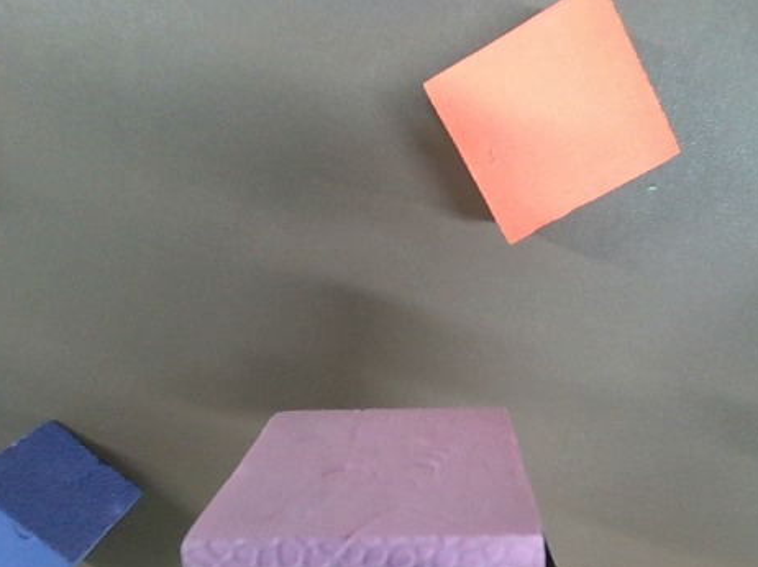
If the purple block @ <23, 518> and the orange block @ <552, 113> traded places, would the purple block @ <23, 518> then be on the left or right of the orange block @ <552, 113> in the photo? right
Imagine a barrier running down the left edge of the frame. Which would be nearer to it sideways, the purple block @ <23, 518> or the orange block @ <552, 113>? the purple block
